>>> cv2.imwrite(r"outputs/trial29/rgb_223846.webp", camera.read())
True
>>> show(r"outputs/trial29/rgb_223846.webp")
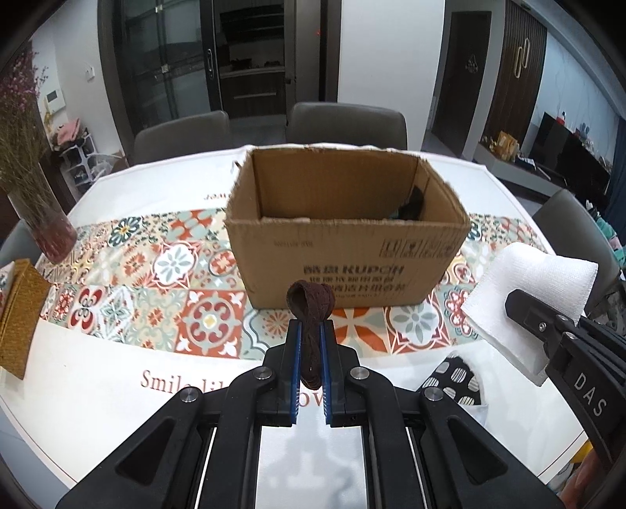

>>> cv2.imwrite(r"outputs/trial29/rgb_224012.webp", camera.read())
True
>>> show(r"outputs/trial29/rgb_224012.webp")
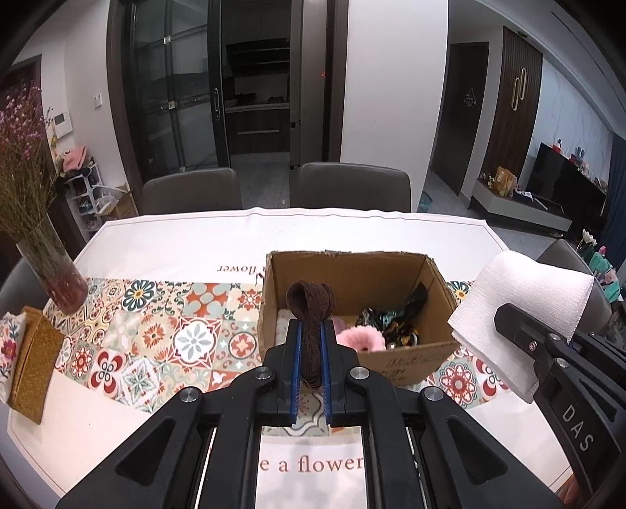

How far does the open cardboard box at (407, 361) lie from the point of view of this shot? The z-distance from the camera to the open cardboard box at (407, 361) is 243mm.
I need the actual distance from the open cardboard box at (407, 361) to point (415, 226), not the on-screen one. From the open cardboard box at (407, 361) to point (415, 226) it is 519mm.
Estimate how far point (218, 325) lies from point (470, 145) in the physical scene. Measured point to point, point (470, 145) and point (218, 325) are 3164mm apart.
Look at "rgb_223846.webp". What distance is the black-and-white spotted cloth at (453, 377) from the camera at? The depth of the black-and-white spotted cloth at (453, 377) is 223mm.
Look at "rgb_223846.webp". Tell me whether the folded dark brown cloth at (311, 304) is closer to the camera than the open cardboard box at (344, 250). Yes
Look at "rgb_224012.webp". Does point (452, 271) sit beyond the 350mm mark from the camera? Yes
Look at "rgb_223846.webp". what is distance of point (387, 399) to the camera The depth of point (387, 399) is 65mm.
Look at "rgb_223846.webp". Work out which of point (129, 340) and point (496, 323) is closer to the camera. Looking at point (129, 340) and point (496, 323), the camera sits closer to point (496, 323).
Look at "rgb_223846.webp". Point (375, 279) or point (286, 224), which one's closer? Of point (286, 224) and point (375, 279), the lower depth value goes to point (286, 224).
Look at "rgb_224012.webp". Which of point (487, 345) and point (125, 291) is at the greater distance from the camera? Depth comparison of point (487, 345) and point (125, 291): the farther is point (125, 291).
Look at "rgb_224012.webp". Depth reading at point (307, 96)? From where the picture was taken, point (307, 96) is about 1271mm away.
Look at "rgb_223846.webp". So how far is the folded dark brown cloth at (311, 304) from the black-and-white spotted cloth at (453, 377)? distance from the folded dark brown cloth at (311, 304) to the black-and-white spotted cloth at (453, 377) is roughly 226mm
